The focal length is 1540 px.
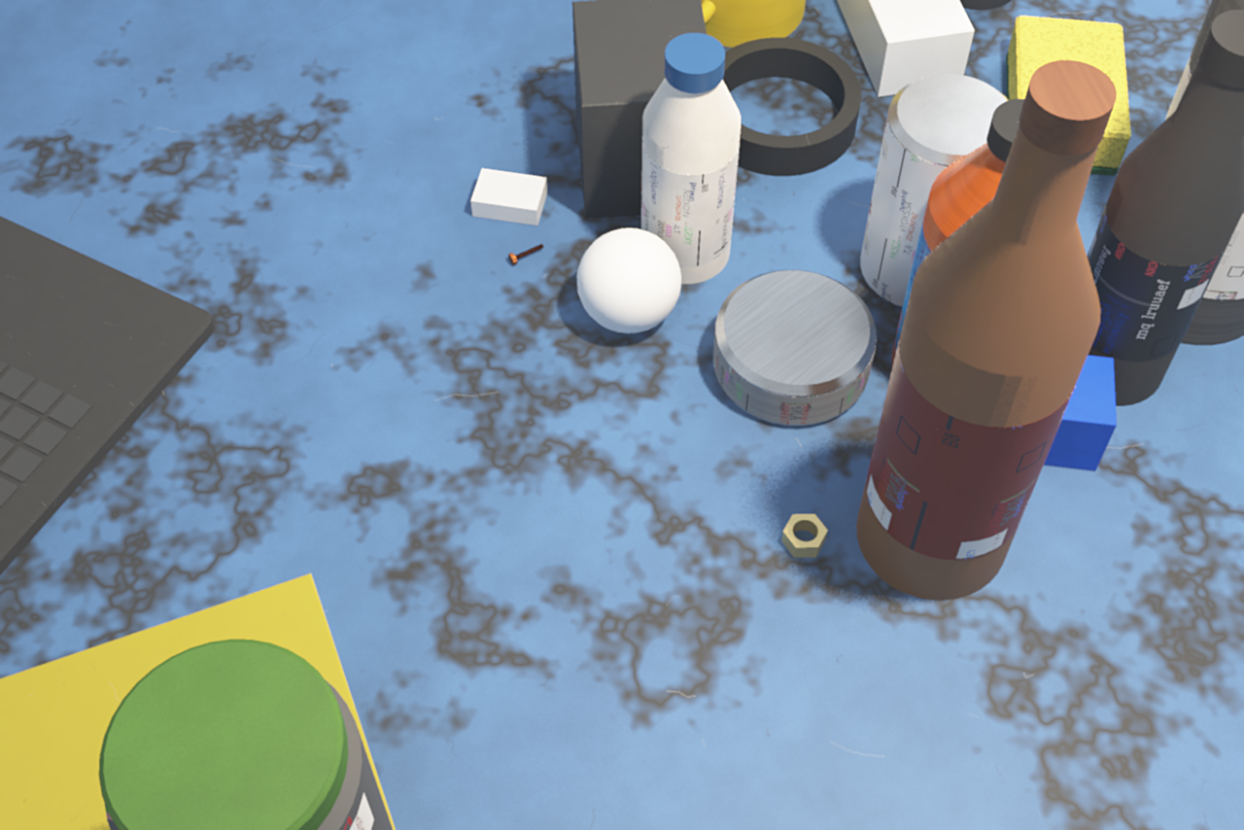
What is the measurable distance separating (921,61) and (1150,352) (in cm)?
25.7

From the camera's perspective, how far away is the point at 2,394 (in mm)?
817

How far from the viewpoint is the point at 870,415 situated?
0.82 m

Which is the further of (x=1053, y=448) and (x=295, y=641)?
(x=1053, y=448)

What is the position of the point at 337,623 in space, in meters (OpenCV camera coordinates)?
(-0.139, 0.102, 0.752)

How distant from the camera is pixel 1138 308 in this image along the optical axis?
2.497 ft

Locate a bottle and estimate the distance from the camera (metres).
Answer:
(1171, 219), 0.712 metres

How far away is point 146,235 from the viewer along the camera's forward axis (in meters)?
0.90

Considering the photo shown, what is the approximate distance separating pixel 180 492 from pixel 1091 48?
1.949 feet

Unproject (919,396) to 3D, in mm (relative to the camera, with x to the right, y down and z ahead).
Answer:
(125, -8, 647)

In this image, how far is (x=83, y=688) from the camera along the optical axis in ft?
2.08

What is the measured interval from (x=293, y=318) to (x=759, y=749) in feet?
1.17

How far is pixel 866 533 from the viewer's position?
759 millimetres

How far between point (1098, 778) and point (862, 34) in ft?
1.61

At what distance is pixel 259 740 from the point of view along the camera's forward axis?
48.6 cm

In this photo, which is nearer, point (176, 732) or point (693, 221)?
point (176, 732)

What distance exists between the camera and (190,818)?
1.546 ft

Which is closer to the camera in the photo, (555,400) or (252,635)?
(252,635)

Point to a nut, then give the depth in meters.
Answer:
[804,525], 0.778 meters
